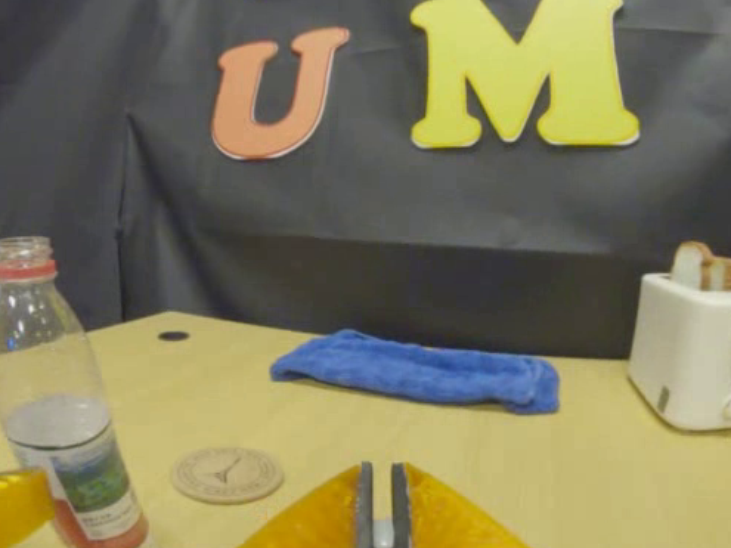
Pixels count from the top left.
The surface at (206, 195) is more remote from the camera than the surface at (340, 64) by 13 cm.
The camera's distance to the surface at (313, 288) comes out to 84 cm.
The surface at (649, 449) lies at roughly 37 cm from the camera.
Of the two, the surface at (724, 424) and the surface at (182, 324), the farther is the surface at (182, 324).
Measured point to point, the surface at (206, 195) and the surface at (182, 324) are 31 cm apart.
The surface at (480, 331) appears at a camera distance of 71 cm.
